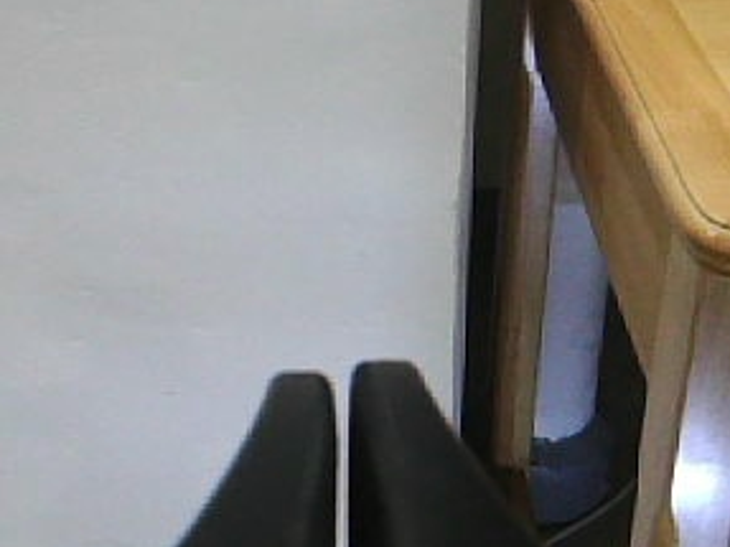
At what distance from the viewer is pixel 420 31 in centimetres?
73.1

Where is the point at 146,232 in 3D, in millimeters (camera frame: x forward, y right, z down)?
(757, -131, -24)

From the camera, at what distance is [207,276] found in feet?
2.575

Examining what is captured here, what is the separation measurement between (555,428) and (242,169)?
20.56 inches

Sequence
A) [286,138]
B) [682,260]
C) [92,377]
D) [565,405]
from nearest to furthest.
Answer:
1. [682,260]
2. [286,138]
3. [92,377]
4. [565,405]

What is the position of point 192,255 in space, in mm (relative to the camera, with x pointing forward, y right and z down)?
(775, -106, -11)

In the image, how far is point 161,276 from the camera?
2.546 feet

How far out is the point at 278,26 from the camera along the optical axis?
0.708m

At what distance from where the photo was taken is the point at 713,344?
1.715 feet

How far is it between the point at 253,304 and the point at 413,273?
0.106 m

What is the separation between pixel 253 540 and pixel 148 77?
2.081 feet

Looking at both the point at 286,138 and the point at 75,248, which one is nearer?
the point at 286,138

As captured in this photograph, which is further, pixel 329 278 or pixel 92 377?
pixel 92 377

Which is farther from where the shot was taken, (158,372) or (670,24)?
(158,372)

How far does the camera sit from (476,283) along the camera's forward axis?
103.3 centimetres

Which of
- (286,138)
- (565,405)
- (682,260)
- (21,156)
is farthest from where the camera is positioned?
(565,405)

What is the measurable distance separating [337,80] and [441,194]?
10.9 cm

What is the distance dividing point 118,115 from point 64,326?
17.7cm

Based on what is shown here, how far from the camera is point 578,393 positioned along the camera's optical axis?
1158mm

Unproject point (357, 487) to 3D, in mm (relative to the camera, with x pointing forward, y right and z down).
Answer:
(82, -1, 14)

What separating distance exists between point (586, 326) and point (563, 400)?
84 millimetres

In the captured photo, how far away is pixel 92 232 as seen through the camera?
0.857 meters

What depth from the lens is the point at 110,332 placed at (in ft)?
2.945
